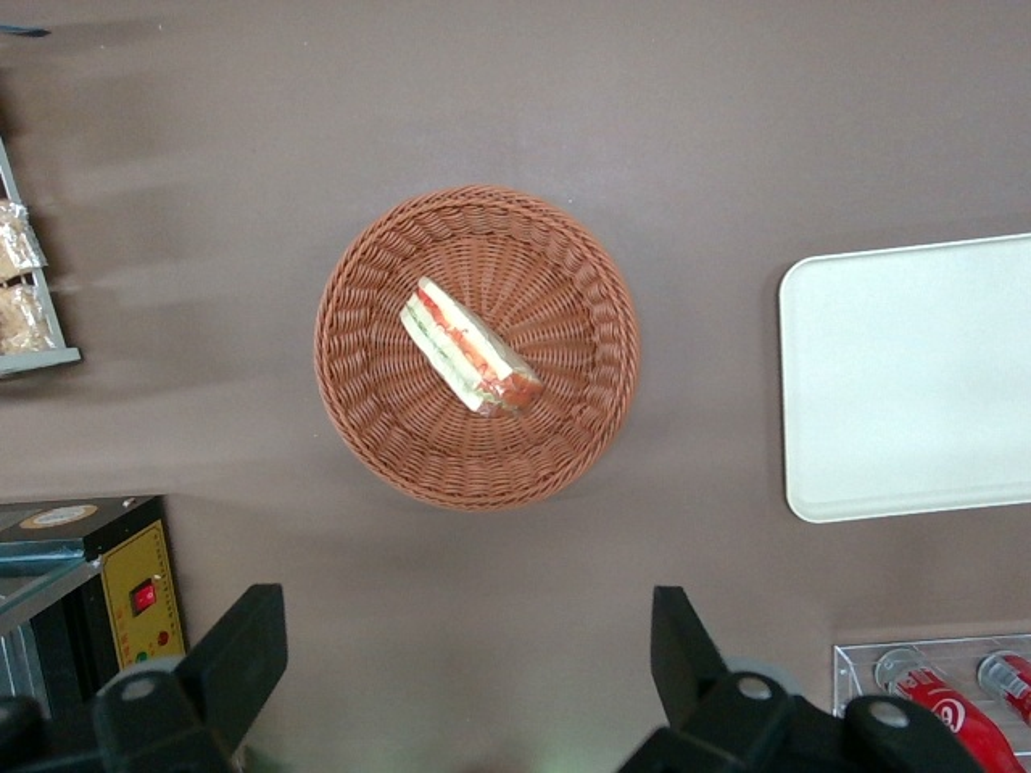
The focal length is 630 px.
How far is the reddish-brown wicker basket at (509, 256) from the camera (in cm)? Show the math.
Real size ≈ 29.0 cm
Edges: (477, 187), (477, 509)
Size in pixels = 509 - 187 = 322 px
Depth = focal length * real size / size in pixels = 630 * 29.0 / 322 = 56.7 cm
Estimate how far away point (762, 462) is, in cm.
62.8
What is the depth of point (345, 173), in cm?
59.1
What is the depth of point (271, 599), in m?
0.141
